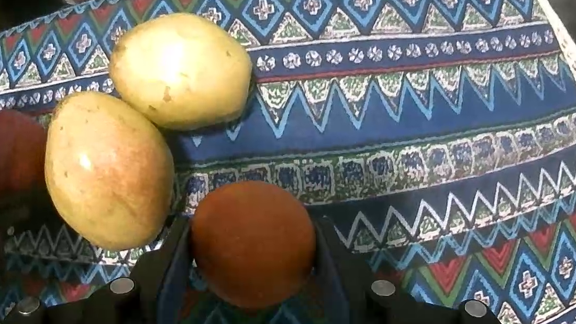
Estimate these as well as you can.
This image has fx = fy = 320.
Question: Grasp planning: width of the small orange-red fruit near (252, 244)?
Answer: Around 4.1 centimeters across.

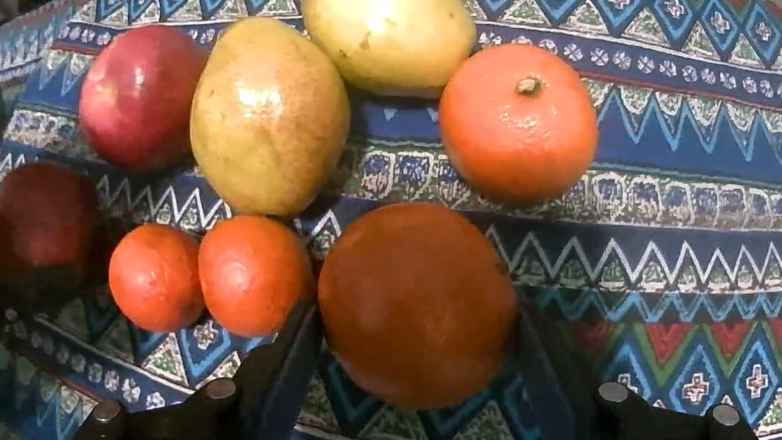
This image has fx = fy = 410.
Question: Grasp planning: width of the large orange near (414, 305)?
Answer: Around 5.5 centimeters across.

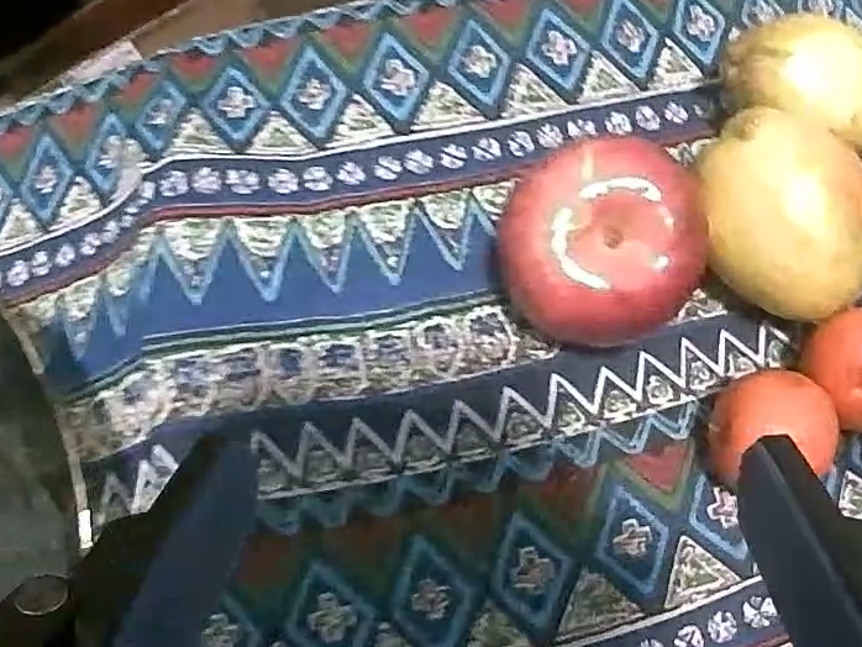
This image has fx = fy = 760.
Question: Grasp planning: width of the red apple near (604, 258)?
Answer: Around 6.8 centimeters across.

